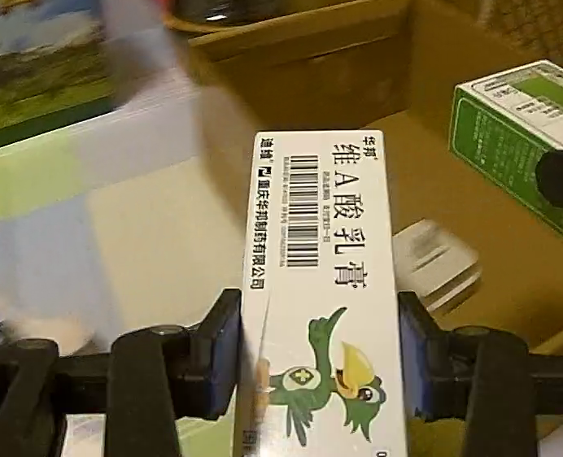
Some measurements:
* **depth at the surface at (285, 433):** 126 millimetres
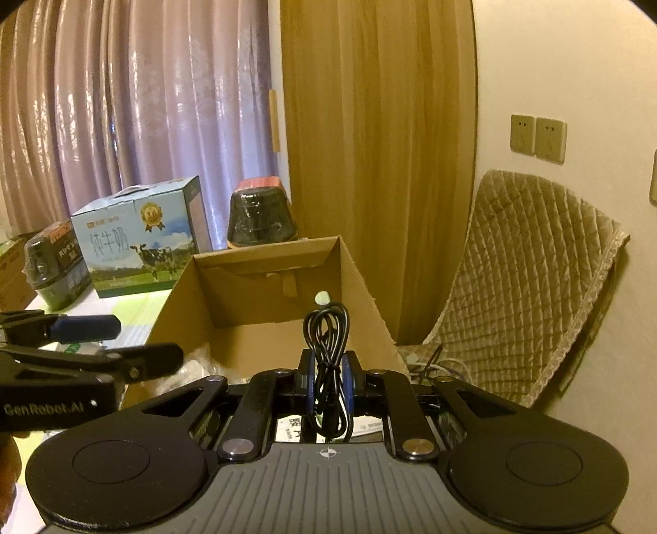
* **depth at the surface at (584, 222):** 371 millimetres
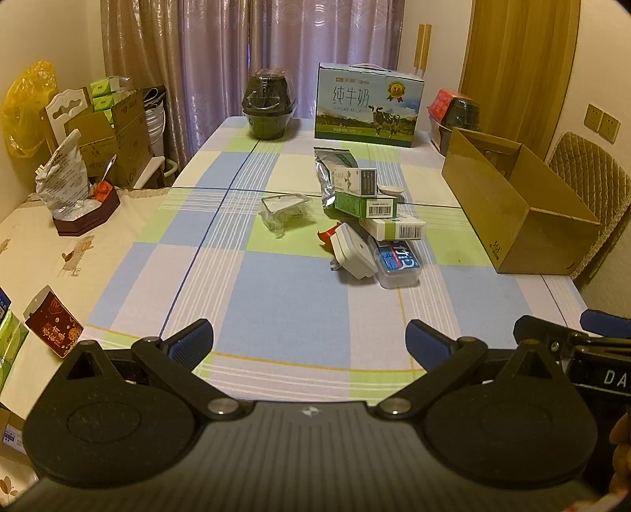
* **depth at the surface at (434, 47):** 896 millimetres
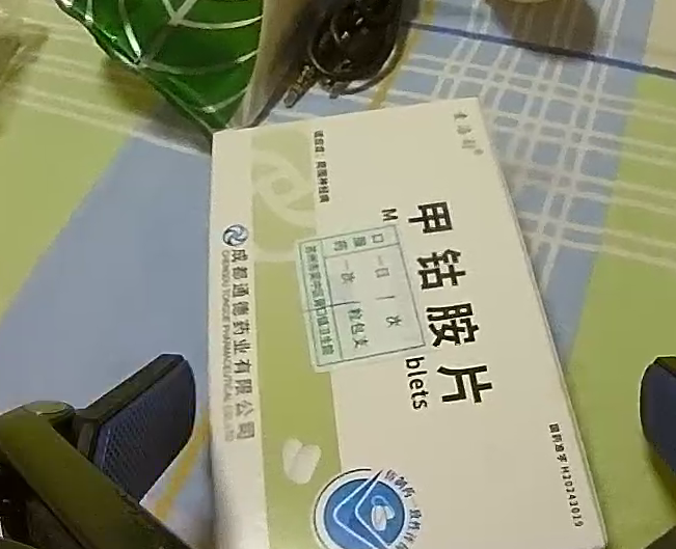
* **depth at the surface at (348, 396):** 151 millimetres
